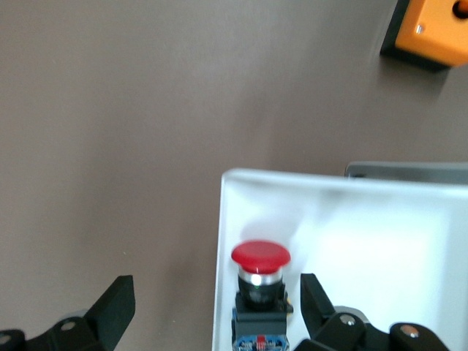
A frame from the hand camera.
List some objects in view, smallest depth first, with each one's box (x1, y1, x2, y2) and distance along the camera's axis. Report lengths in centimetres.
- red push button switch: [231, 240, 291, 274], 17.8 cm
- white plastic tray: [212, 170, 468, 351], 21.5 cm
- orange and black box: [380, 0, 468, 72], 27.5 cm

